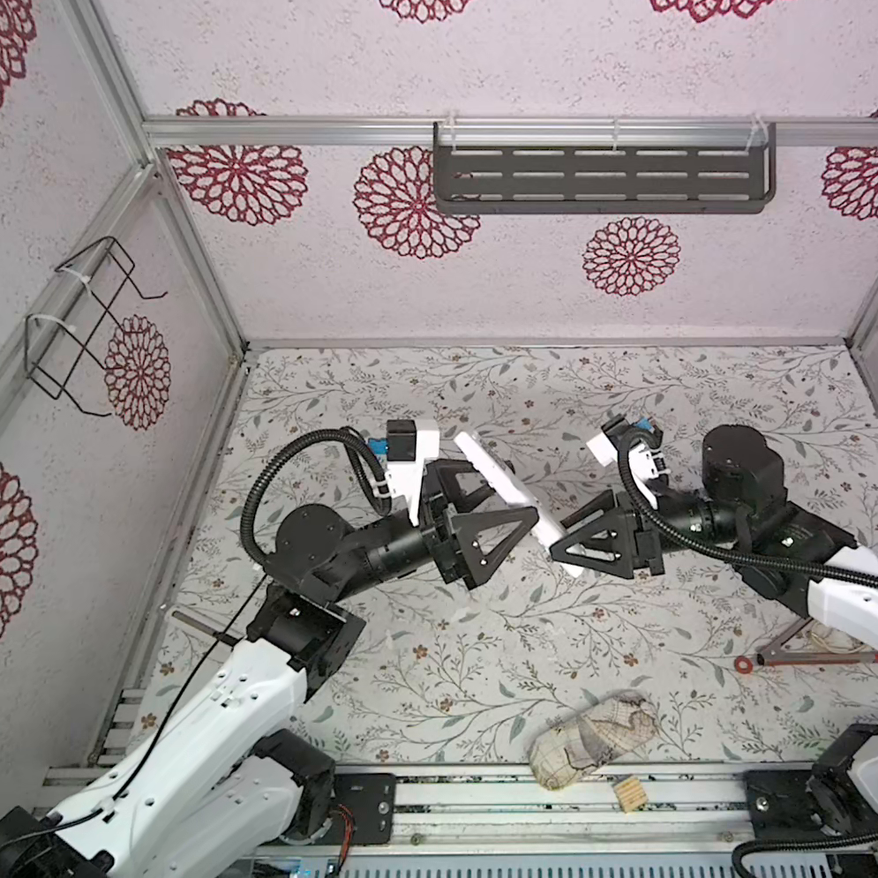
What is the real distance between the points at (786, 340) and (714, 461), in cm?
79.2
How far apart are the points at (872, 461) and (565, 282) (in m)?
0.596
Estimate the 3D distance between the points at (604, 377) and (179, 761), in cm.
88.0
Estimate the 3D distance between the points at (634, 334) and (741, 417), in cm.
26.8
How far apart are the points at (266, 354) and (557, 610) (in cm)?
72.9
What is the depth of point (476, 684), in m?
0.849
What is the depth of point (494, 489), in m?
0.627
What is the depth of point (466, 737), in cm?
80.4
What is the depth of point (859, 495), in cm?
103.3
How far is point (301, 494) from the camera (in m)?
1.027
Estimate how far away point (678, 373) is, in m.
1.195
